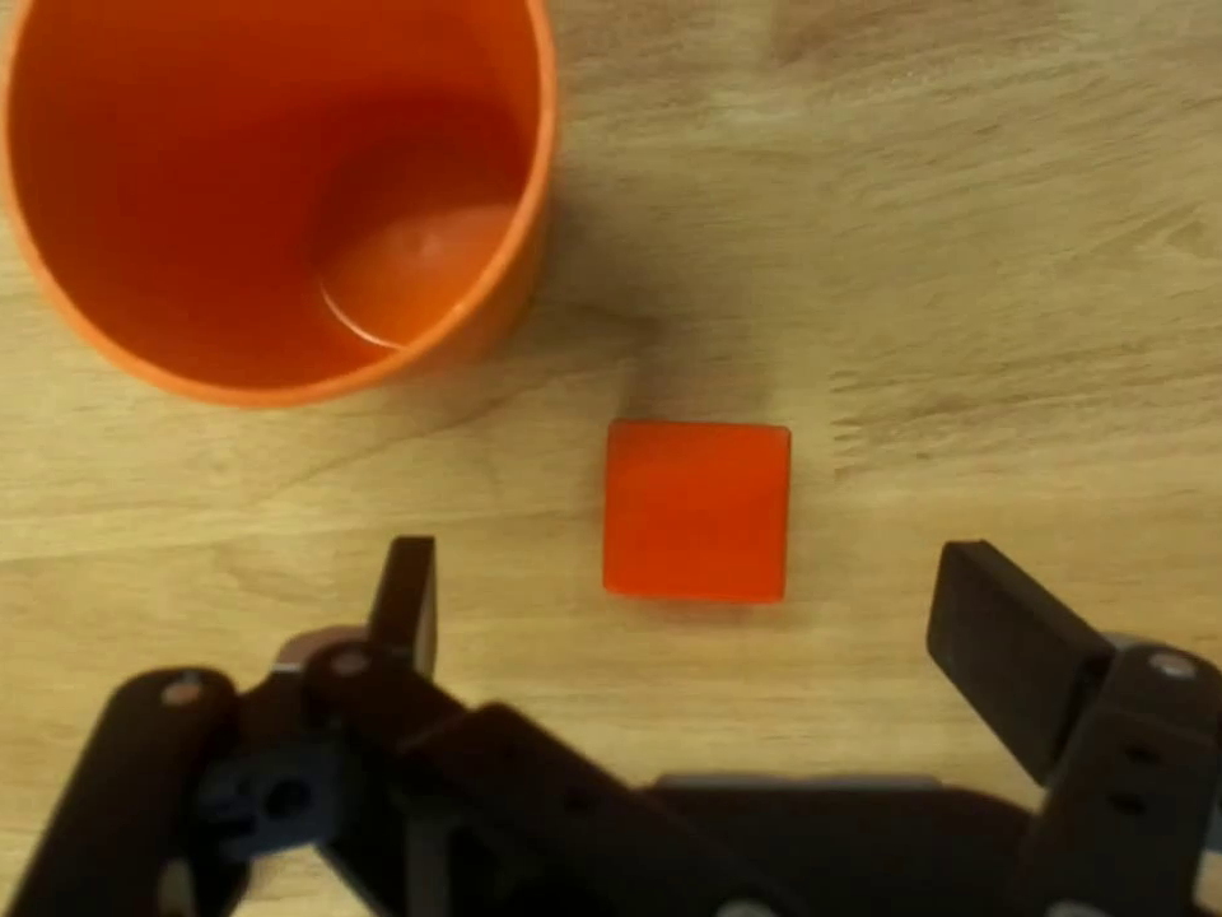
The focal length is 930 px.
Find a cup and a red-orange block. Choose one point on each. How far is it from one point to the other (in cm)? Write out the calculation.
Cup: pixel (275, 154), depth ≈ 18.6 cm
Red-orange block: pixel (699, 475), depth ≈ 17.1 cm
Difference across the image ≈ 10.3 cm
Depth difference = 18.6 - 17.1 = 1.5 cm
Distance = sqrt(difference across the image^2 + depth difference^2) = sqrt(10.3^2 + 1.5^2) = 10.4 cm
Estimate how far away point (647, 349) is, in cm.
19.8
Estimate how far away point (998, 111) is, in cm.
18.6
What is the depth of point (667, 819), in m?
0.080
